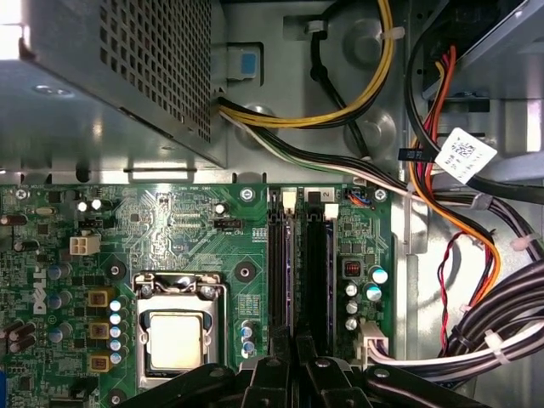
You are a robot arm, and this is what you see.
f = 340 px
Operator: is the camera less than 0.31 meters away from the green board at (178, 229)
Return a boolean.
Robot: true
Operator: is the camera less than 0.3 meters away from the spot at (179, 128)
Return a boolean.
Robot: true
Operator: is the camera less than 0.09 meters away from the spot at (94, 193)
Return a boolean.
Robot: false
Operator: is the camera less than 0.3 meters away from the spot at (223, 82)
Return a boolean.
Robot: true
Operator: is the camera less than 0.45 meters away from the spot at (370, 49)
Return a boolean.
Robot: true
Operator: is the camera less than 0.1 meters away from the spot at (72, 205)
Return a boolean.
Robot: false
